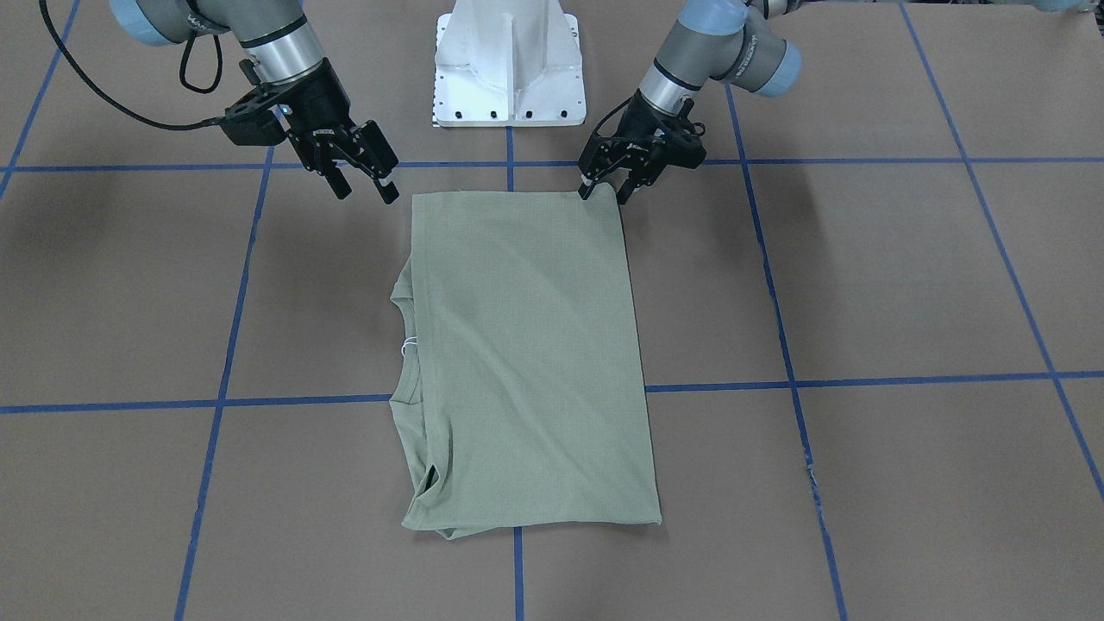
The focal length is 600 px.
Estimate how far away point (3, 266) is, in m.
0.878
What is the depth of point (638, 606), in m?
0.729
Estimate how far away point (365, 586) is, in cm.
72.5
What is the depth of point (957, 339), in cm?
89.9
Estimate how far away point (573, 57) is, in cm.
106.5
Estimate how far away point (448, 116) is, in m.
1.017
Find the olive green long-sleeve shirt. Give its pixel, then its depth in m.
(519, 392), 0.808 m
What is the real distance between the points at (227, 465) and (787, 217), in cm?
90.8
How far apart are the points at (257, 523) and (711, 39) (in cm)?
83.1
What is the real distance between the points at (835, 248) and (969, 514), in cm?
42.1
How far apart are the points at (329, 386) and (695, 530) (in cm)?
52.7
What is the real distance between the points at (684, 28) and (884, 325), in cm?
52.8
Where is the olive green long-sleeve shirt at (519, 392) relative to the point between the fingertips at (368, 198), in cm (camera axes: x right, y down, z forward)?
19.5, 25.6, 3.0
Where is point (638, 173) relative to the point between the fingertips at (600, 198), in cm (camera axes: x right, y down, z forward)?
5.5, -3.0, -4.1
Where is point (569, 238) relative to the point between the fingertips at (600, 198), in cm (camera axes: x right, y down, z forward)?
-5.0, 6.7, -2.7
